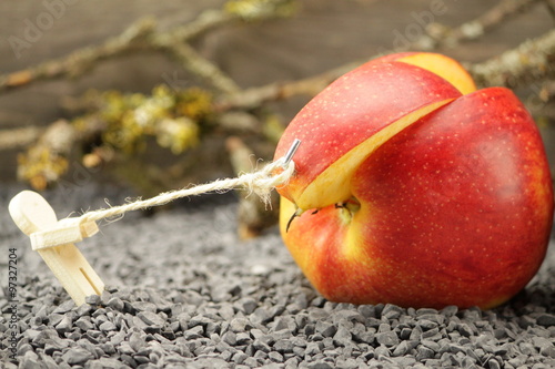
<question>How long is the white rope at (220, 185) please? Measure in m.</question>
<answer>Around 0.055 metres</answer>
